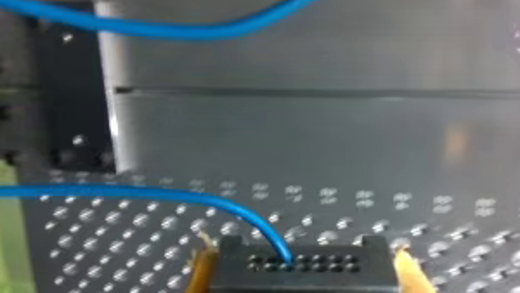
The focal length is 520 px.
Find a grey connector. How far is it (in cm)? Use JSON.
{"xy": [302, 273], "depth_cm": 11.7}
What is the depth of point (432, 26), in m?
0.245
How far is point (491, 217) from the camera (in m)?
0.261
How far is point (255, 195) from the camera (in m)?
0.297
